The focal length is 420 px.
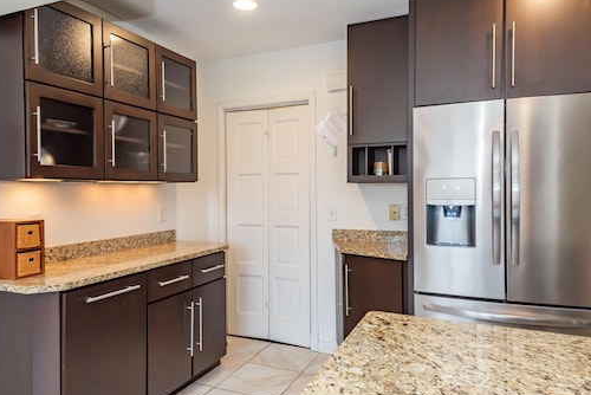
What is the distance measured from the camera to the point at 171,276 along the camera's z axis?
2.56 metres

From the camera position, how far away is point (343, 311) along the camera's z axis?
2.95m

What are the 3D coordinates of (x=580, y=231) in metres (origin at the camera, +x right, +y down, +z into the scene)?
(1.44, 0.17, 2.23)

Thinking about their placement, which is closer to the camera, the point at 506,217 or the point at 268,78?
the point at 506,217

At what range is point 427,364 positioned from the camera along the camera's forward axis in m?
1.05

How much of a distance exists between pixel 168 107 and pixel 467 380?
249cm

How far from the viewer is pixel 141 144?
263 cm

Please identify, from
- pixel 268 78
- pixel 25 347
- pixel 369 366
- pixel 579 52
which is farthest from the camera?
pixel 268 78

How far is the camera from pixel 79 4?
2.49 meters

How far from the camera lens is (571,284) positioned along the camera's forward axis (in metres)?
2.26

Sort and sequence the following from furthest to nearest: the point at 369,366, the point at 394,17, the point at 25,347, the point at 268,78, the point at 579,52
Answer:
the point at 268,78 > the point at 394,17 > the point at 579,52 > the point at 25,347 > the point at 369,366

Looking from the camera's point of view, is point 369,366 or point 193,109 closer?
point 369,366

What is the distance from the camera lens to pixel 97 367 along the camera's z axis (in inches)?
80.6

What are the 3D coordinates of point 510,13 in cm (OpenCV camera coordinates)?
(116, -100, 235)

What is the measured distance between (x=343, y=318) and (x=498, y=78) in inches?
69.7

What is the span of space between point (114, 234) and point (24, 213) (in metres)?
0.67

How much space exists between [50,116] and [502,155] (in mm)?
2358

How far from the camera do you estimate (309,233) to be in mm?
3591

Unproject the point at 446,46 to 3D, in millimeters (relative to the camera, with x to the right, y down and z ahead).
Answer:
(866, -871, 2472)

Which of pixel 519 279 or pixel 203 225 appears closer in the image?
pixel 519 279

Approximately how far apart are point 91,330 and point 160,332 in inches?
21.0

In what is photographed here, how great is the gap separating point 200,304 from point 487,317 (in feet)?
5.72

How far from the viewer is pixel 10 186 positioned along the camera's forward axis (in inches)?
85.3
